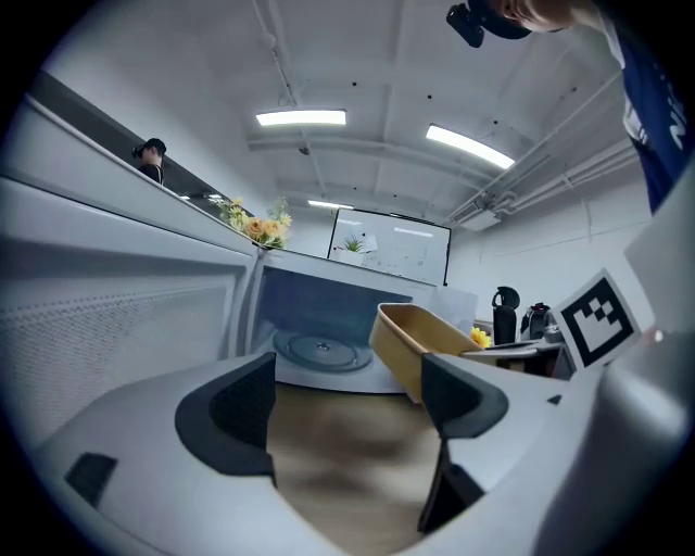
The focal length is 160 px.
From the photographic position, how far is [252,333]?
0.259 metres

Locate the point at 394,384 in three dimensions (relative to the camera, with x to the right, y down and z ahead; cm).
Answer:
(9.3, 22.0, 29.3)

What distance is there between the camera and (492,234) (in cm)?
323.0

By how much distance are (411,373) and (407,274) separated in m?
1.492

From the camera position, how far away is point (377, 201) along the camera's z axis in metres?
4.227

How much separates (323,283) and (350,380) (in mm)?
258

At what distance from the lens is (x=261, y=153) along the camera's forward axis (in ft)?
10.028

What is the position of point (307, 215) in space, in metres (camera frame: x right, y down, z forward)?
(-1.315, -1.978, 4.983)

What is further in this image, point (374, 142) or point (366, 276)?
point (374, 142)

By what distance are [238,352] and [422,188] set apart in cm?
442.7

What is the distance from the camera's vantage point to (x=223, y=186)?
2553 millimetres

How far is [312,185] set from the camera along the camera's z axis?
4246mm

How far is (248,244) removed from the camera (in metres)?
0.201

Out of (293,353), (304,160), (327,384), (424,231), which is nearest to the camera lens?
(327,384)

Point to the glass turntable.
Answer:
[323, 351]

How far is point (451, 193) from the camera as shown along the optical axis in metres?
3.325

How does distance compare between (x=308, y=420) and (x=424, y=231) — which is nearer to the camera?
(x=308, y=420)

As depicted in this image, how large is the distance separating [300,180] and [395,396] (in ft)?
16.673
